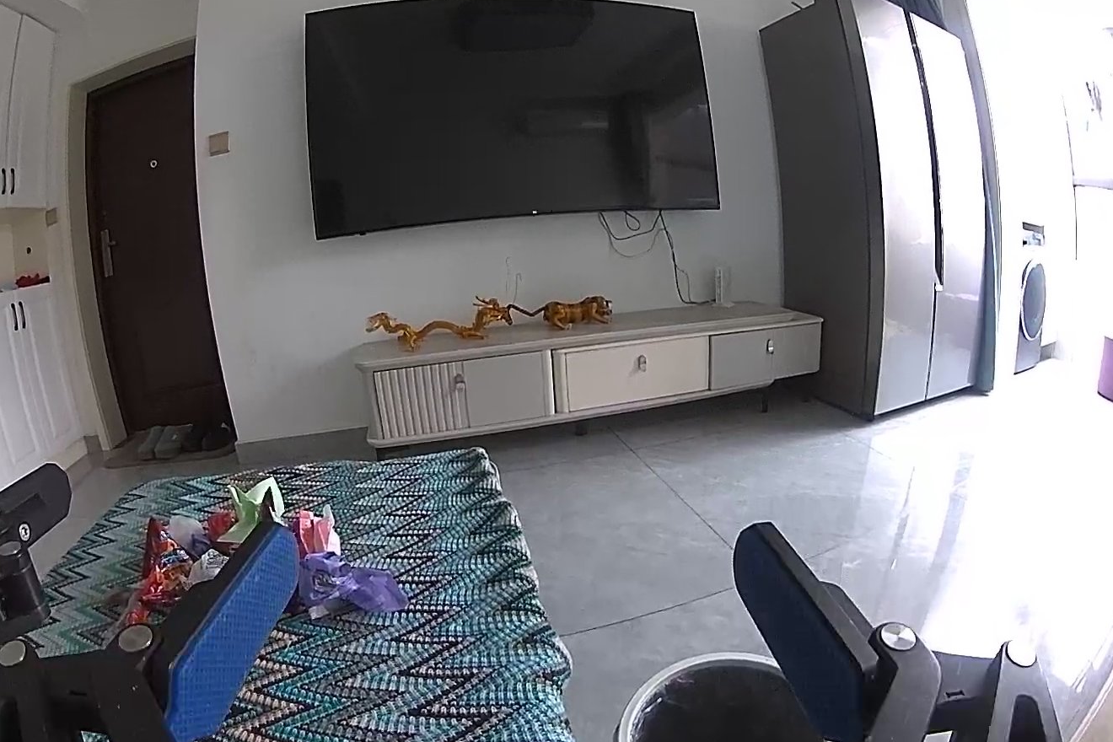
Prompt: Pulling the purple plastic bag at (x=330, y=581) toward the side edge of the photo it's closest to: left or right?
Response: Left

Prompt: With image rows numbered from the top starting at zero, is the row number of the white media console smaller than that of the wall-mounted television?
Response: No

